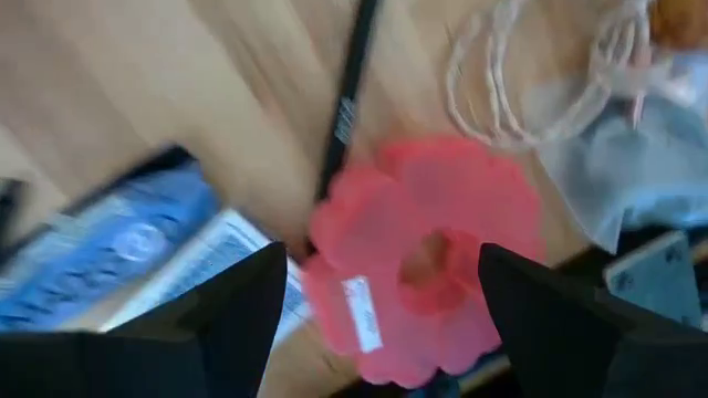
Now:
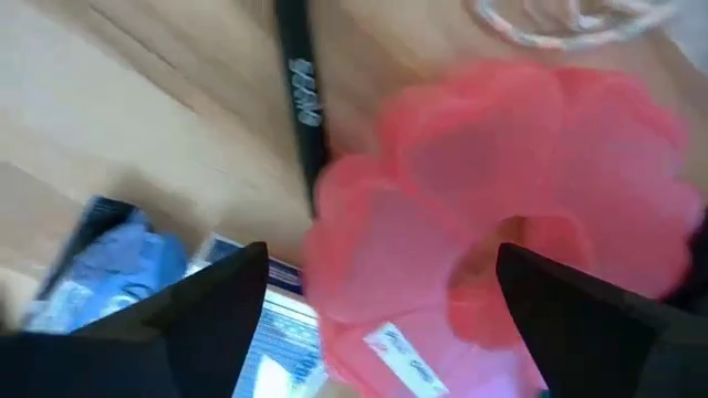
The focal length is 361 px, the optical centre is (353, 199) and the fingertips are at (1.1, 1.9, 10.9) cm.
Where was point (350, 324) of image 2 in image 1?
[335, 268]
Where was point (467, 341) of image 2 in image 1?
[406, 308]
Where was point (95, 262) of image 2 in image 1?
[152, 189]
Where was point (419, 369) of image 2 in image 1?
[369, 320]
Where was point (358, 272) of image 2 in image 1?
[357, 231]
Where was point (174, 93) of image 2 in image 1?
[256, 90]
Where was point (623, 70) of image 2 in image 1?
[514, 164]
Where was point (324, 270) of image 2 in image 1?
[333, 226]
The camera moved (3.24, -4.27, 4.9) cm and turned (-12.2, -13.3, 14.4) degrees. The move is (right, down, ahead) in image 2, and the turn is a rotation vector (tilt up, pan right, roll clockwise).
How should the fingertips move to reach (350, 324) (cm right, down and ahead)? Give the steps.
Same point in image 1: (335, 268)
Lens distortion: small
Without the rotation = (335, 268) rotated by (12.2, 13.3, -14.4) degrees = (427, 183)
Disparity in y = 183 - 324 = -141 px
Pixels from centre = 183 - 199 = -16 px
Depth = (focal length * move down - pixels from centre * move ahead) / disparity = (361 * (-4.27) - (-16) * 4.9) / (-141) = (-1541.47 - (-78.4)) / (-141) = -1463.07 / (-141) = 10.4 cm
Right of the camera = (x - centre x) * depth / focal length = (350 - 353) * 10.4 / 361 = -0.1 cm
Down from the camera = (y - centre y) * depth / focal length = (324 - 199) * 10.4 / 361 = 3.6 cm
Offset = (right, down, depth) - fingertips = (-0.1, 3.6, 10.4) - (1.1, 1.9, 10.9) = (-1.2, 1.7, -0.5) cm
If I closed now, would that point be between the fingertips? maybe
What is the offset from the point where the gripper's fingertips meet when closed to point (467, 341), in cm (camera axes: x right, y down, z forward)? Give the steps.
Same point in image 1: (406, 308)
Lens distortion: small
Without the rotation = (406, 308) rotated by (12.2, 13.3, -14.4) degrees = (509, 206)
Disparity in y = 206 - 341 = -135 px
Pixels from centre = 206 - 199 = 7 px
Depth = (focal length * move down - pixels from centre * move ahead) / disparity = (361 * (-4.27) - 7 * 4.9) / (-135) = (-1541.47 - 34.3) / (-135) = -1575.77 / (-135) = 11.7 cm
Right of the camera = (x - centre x) * depth / focal length = (467 - 353) * 11.7 / 361 = 3.7 cm
Down from the camera = (y - centre y) * depth / focal length = (341 - 199) * 11.7 / 361 = 4.6 cm
Offset = (right, down, depth) - fingertips = (3.7, 4.6, 11.7) - (1.1, 1.9, 10.9) = (2.6, 2.7, 0.8) cm
If I closed now, would that point be between the fingertips? no
